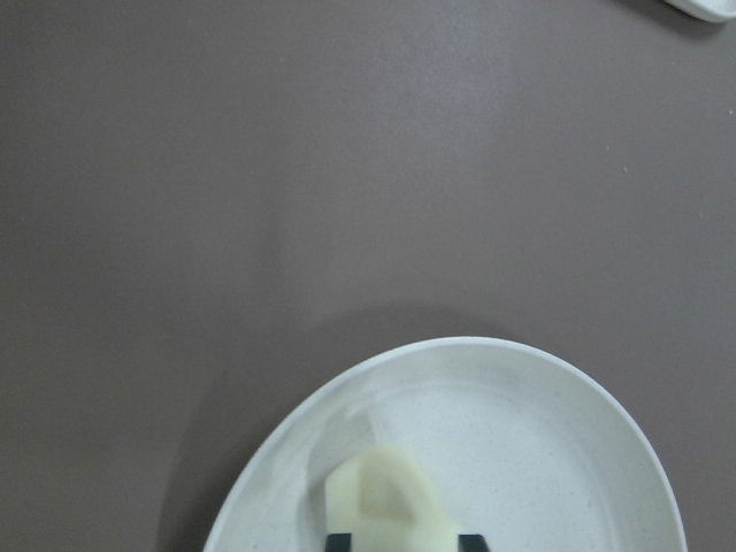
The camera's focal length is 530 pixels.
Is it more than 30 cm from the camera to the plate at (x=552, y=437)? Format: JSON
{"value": false}

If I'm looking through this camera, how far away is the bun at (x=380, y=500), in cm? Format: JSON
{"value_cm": 20.0}

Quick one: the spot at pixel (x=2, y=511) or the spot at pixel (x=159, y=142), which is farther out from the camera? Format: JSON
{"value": "spot at pixel (x=159, y=142)"}

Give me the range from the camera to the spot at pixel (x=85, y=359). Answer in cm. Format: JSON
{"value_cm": 18.7}

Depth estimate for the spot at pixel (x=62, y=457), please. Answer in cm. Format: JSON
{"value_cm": 18.1}

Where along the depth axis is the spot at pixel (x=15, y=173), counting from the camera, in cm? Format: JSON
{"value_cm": 18.7}

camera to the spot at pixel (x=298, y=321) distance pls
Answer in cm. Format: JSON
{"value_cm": 21.2}

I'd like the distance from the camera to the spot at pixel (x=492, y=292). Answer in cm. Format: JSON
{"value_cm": 24.1}

